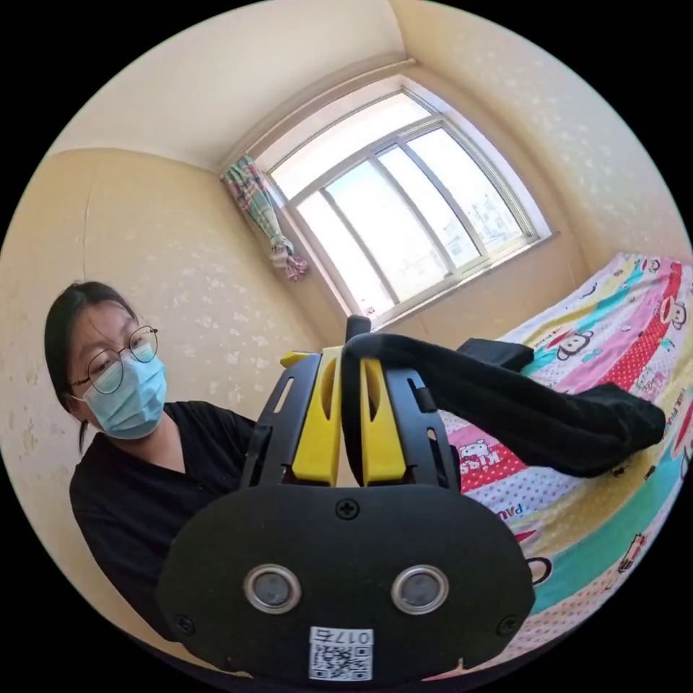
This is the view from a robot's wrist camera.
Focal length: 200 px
Question: Does point [482, 206] fall at a range of less than 2.7m from the camera?
A: Yes
B: No
Answer: A

Question: Need depth of point [514, 300] from the camera.
A: 1.17m
B: 1.69m
Answer: A

Question: Has point [513, 276] got more than 0.6m of space between it and the camera?
A: No
B: Yes
Answer: B

